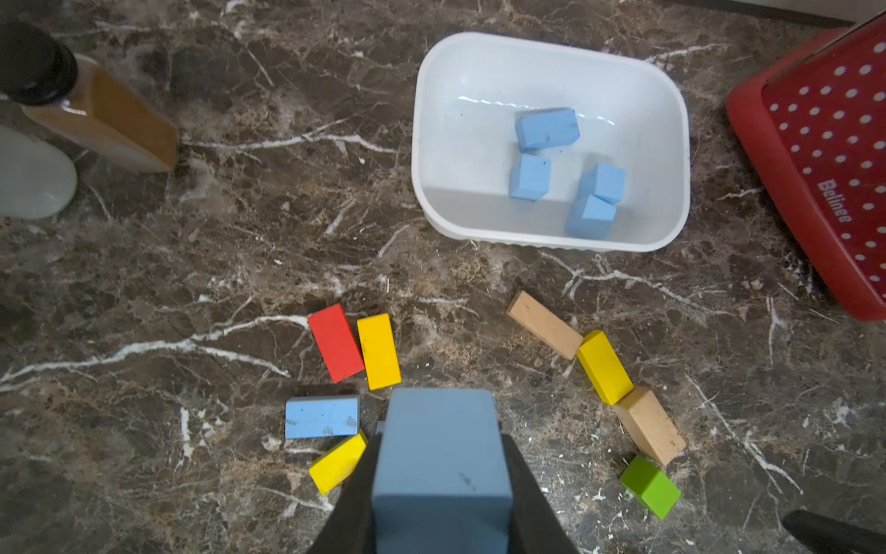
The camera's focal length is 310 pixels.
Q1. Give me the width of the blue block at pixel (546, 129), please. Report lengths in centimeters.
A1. About 3.4 centimetres

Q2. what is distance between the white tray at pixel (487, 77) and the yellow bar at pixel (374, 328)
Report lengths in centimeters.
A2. About 24.5 centimetres

